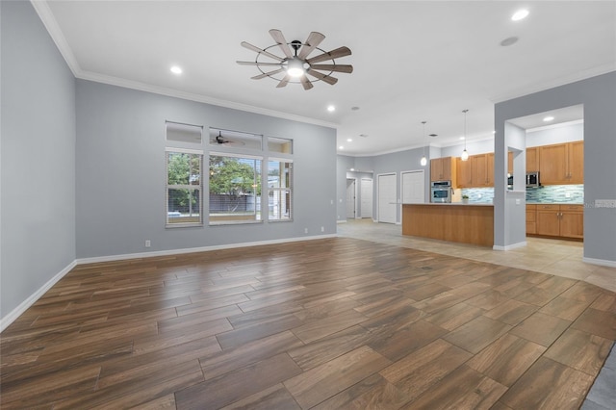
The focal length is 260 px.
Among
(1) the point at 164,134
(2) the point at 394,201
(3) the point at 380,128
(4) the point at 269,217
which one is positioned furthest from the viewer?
(2) the point at 394,201

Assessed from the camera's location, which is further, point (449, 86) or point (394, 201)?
point (394, 201)

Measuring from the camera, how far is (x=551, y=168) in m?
6.79

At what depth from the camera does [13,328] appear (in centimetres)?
214

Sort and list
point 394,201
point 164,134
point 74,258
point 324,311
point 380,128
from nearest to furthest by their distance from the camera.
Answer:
point 324,311
point 74,258
point 164,134
point 380,128
point 394,201

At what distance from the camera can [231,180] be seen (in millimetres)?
5887

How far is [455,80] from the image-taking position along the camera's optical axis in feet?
14.9

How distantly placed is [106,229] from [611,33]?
309 inches

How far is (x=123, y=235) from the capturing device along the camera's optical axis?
4598mm

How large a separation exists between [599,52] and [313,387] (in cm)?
567

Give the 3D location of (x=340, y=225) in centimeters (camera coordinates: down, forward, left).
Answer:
(82, 1025, -128)

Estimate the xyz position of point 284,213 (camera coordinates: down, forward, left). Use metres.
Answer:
(0.21, 6.60, 0.60)

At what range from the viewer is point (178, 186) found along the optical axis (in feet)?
16.8

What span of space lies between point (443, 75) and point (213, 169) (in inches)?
186

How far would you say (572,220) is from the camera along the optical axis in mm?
6320

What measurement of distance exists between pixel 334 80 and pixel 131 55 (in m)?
2.98

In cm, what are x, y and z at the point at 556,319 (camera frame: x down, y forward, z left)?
(100, 226, -218)

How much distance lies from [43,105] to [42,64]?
0.46 m

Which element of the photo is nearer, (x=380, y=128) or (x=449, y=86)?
(x=449, y=86)

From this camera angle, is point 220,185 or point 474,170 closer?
point 220,185

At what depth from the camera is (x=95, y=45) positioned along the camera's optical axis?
354 centimetres

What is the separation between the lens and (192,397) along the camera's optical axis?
4.49ft

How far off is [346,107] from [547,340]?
5.23m
